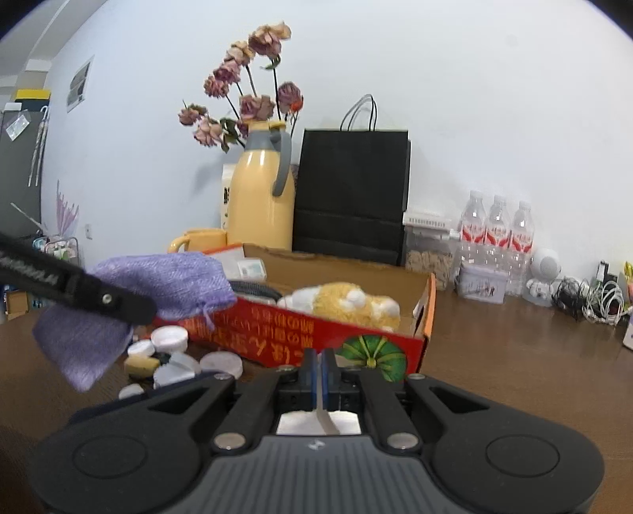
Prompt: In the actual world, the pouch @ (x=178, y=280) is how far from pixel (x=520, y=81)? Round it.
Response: Somewhere around 85 cm.

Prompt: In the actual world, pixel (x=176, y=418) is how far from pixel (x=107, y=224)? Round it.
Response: Somewhere around 154 cm.

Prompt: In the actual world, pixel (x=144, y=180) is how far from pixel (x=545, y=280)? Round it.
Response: Somewhere around 140 cm.

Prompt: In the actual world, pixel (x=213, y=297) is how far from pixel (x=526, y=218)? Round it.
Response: Somewhere around 68 cm.

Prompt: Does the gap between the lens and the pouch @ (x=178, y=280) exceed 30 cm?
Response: no

